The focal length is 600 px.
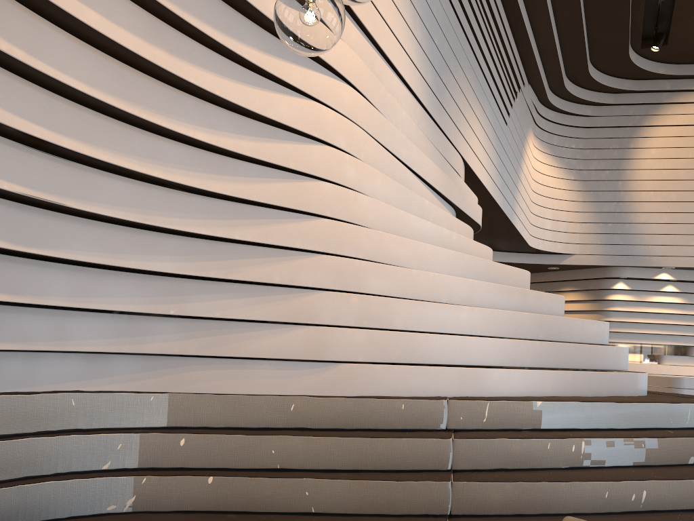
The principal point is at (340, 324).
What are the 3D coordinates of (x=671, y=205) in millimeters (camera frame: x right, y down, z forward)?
(5455, -1970, 9821)

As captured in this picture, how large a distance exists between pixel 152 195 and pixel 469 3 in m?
4.29

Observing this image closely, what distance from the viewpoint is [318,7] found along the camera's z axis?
133 cm

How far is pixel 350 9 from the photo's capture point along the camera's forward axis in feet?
10.1

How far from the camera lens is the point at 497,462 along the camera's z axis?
10.1 feet

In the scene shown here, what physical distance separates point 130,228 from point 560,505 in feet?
7.87

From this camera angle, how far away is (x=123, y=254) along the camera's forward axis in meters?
2.48

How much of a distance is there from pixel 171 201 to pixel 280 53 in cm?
83

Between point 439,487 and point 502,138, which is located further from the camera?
point 502,138

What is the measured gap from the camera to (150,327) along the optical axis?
107 inches

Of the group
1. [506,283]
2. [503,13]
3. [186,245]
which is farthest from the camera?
[503,13]

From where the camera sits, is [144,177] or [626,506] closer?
[144,177]

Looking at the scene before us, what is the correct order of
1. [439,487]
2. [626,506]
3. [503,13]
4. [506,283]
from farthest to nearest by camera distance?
[503,13] → [506,283] → [626,506] → [439,487]

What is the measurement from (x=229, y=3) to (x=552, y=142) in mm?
8738

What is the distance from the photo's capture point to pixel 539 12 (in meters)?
7.44

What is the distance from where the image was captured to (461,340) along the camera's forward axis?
11.4 feet

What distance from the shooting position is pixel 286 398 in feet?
9.66

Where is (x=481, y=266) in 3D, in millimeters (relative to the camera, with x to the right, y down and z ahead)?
(950, -391, 4012)

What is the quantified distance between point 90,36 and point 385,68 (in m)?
1.99

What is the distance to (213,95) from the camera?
2466mm

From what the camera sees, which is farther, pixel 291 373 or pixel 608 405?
pixel 608 405

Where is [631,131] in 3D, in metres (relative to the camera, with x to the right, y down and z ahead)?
(4.88, -3.24, 9.99)

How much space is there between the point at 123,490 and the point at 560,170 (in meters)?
9.39
